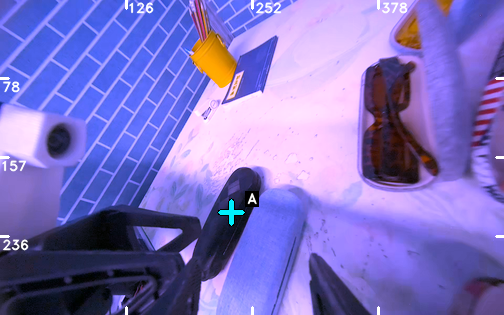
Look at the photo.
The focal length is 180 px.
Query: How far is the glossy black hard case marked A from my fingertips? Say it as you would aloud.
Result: One hundred fifty-seven millimetres.
